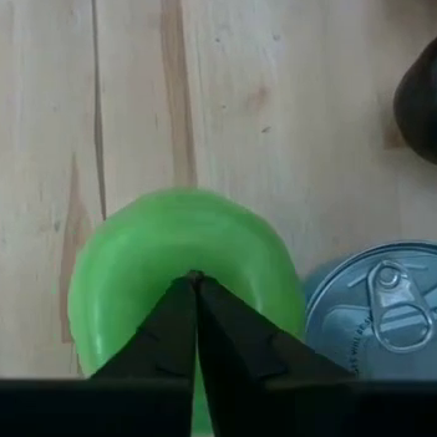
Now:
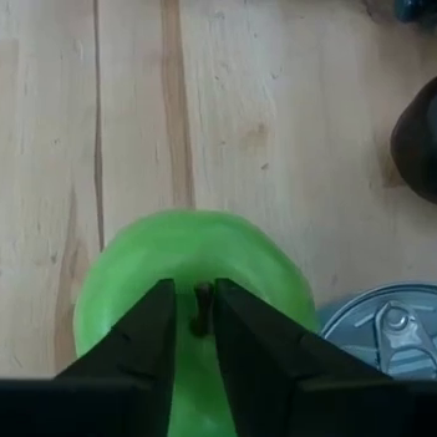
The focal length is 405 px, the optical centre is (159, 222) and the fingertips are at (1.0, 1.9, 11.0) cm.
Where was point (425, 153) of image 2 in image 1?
[428, 113]
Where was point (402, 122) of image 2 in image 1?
[406, 82]
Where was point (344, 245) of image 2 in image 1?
[342, 207]
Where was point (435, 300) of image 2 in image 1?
[427, 258]
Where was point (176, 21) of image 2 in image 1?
out of view
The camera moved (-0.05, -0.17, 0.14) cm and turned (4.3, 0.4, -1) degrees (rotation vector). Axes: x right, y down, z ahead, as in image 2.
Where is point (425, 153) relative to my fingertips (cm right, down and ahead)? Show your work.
Match in image 1: (428, 113)
Lens distortion: small
Without the rotation = (428, 113) rotated by (-4.3, -0.4, 1) degrees = (421, 150)
Shift in x = 421 - 425 = -4 px, too small to triangulate
Depth ≈ 15.4 cm
Right of the camera ≈ 10.3 cm
Down from the camera ≈ -2.7 cm
Offset = (right, down, depth) - fingertips = (10.3, -2.7, 15.4) - (1.0, 1.9, 11.0) = (9.3, -4.6, 4.4) cm
If I closed now, would that point be between the fingertips? no
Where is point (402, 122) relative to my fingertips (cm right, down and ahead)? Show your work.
Match in image 1: (406, 82)
Lens distortion: small
Without the rotation = (406, 82) rotated by (-4.3, -0.4, 1) degrees = (399, 120)
Shift in x = 399 - 402 = -3 px, too small to triangulate
Depth ≈ 16.7 cm
Right of the camera ≈ 10.2 cm
Down from the camera ≈ -4.2 cm
Offset = (right, down, depth) - fingertips = (10.2, -4.2, 16.7) - (1.0, 1.9, 11.0) = (9.2, -6.1, 5.7) cm
If I closed now, would that point be between the fingertips? no
